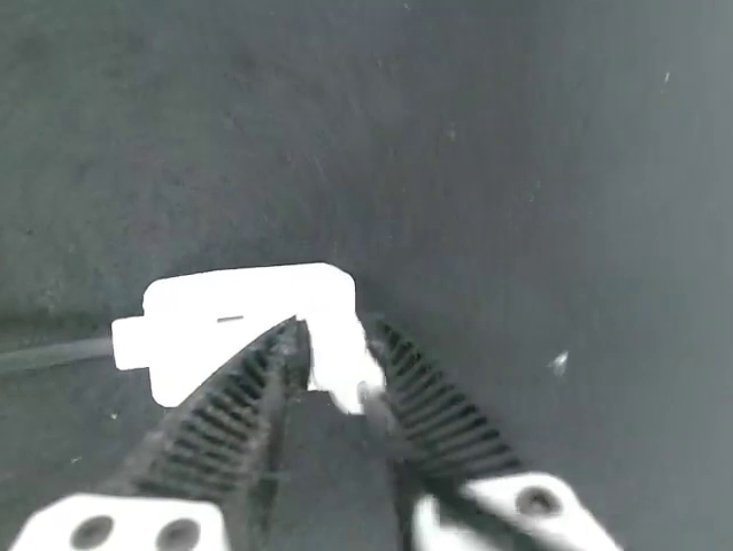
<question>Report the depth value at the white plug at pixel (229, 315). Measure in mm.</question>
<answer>128</answer>
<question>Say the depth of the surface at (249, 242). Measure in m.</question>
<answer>0.131</answer>
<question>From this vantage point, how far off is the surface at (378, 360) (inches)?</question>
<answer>4.5</answer>
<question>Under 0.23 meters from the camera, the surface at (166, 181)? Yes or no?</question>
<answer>Yes.</answer>
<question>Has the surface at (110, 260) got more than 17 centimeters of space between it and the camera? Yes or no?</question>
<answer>No.</answer>
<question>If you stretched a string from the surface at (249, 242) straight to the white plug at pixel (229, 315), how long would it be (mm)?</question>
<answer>19</answer>
